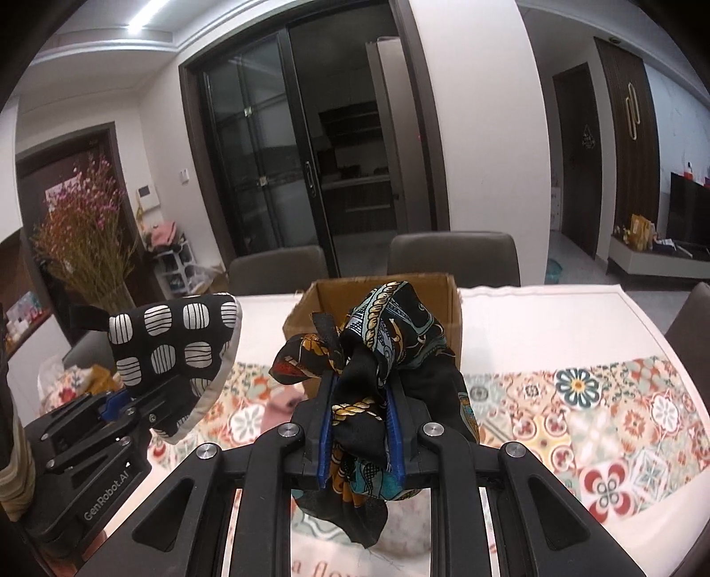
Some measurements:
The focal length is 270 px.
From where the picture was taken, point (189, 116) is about 4.1 ft away.
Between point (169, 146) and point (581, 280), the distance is 11.5 ft.
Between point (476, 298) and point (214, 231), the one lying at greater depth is point (214, 231).
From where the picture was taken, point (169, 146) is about 4.6 ft away.
